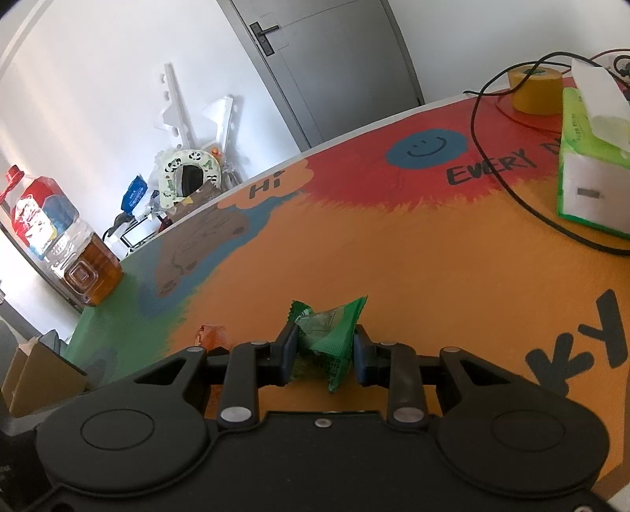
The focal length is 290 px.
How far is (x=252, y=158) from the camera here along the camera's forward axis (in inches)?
70.47

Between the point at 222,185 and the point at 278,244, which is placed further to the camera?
the point at 222,185

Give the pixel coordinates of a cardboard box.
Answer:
(36, 374)

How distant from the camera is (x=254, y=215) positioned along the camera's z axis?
0.35m

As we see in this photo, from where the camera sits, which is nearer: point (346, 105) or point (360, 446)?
point (360, 446)

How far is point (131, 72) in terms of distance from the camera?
4.097 feet

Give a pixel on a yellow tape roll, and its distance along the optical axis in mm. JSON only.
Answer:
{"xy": [536, 89], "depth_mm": 236}

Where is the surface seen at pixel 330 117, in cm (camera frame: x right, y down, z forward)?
(4.2, -88.5, 168.0)

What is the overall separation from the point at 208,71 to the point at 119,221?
1.24 metres

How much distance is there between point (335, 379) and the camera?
0.13m

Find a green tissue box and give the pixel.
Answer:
(591, 166)

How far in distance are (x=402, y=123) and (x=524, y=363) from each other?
0.34m

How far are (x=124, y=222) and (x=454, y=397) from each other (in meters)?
2.30

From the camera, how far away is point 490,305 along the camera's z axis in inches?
6.06

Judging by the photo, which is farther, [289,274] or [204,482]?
[289,274]

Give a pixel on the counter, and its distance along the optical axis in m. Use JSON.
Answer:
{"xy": [394, 252], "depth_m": 0.216}

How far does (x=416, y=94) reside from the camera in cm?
161.2

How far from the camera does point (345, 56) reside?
1.43 m

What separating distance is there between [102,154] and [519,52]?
2382 millimetres

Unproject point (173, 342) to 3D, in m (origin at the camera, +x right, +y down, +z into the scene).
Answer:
(-0.146, 0.080, 0.252)

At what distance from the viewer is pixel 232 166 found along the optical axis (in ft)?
5.51
